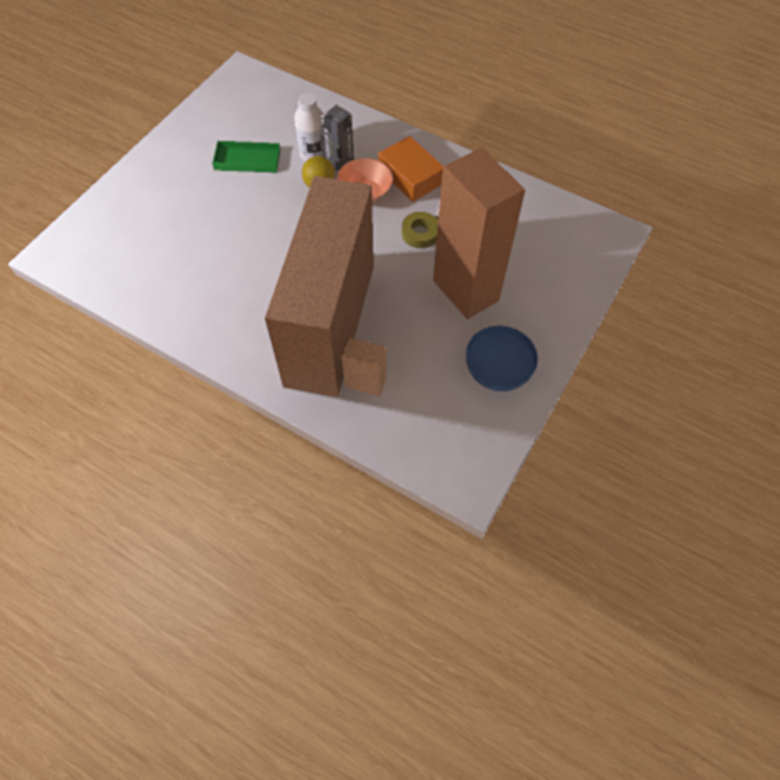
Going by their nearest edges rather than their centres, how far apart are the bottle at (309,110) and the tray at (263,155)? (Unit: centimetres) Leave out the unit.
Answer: 3.4
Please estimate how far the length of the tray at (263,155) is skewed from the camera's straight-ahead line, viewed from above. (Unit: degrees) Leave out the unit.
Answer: 88
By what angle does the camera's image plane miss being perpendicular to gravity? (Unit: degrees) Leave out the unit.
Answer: 28
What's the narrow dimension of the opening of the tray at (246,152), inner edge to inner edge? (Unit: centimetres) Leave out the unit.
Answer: 5.1
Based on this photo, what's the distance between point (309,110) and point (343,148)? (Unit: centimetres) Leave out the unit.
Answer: 8.1
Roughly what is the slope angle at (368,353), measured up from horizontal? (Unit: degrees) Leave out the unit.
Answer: 1
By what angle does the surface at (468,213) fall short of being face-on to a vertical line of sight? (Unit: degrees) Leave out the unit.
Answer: 90
